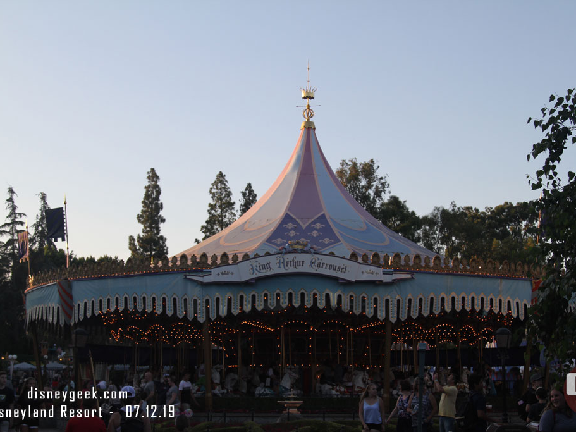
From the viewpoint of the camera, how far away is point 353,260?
2386cm

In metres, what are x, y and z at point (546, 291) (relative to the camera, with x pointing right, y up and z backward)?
(3.55, -1.03, -11.12)

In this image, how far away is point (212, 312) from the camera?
24148 millimetres

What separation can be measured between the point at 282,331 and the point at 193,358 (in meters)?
19.1

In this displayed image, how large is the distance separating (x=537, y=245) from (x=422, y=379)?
3.02 meters

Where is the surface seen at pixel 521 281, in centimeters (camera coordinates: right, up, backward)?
(750, -209, -2601)

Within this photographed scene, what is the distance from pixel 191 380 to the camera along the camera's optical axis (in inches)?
1135

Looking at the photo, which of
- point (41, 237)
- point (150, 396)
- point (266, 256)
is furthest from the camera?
point (41, 237)

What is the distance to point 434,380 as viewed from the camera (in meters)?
13.9

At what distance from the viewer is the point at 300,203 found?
2936 cm

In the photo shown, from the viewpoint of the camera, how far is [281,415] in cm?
2196

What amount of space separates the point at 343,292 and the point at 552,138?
13712 mm

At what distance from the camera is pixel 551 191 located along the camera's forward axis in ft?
34.8

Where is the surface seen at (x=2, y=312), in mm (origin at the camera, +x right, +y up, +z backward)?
(-21386, -7241, -61317)

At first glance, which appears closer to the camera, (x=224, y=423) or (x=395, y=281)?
(x=224, y=423)

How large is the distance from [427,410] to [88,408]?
254 inches

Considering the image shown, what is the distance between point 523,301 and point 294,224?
26.3 ft

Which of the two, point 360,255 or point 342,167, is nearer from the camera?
point 360,255

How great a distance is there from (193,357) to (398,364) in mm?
11536

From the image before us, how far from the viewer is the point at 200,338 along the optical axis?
32043 millimetres

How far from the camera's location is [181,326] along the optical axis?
30.6m

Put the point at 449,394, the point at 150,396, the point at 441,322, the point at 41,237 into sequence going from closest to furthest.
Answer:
the point at 449,394
the point at 150,396
the point at 441,322
the point at 41,237

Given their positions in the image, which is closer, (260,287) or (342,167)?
(260,287)
